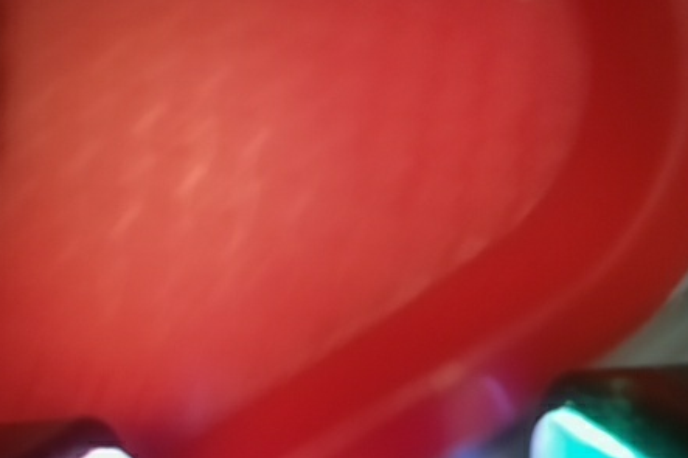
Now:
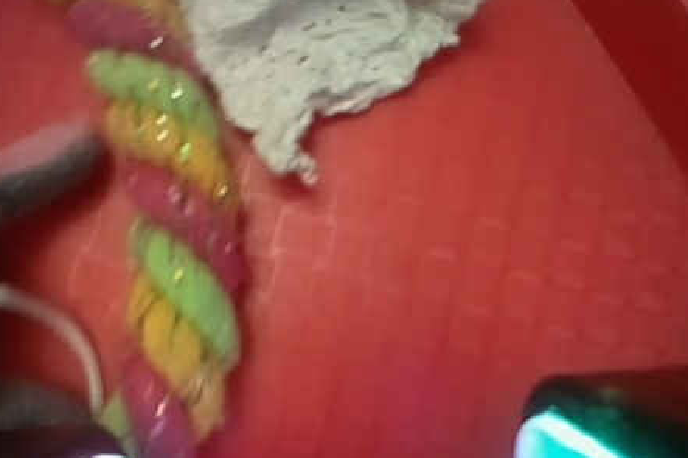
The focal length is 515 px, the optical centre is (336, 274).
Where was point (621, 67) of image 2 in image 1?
out of view
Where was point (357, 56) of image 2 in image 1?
out of view
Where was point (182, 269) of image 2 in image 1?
moved
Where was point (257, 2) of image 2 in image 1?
out of view
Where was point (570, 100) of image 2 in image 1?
out of view
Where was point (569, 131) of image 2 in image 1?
out of view
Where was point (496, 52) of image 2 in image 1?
out of view
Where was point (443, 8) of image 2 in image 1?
out of view
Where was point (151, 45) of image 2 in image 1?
out of view
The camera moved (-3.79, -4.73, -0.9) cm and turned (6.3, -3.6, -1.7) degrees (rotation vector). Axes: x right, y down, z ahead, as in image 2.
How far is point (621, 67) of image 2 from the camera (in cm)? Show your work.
In image 1: out of view, so can't triangulate
Depth by eye ≈ 9.8 cm
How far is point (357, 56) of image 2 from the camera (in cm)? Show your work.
In image 1: out of view, so can't triangulate
Depth by eye ≈ 9.3 cm
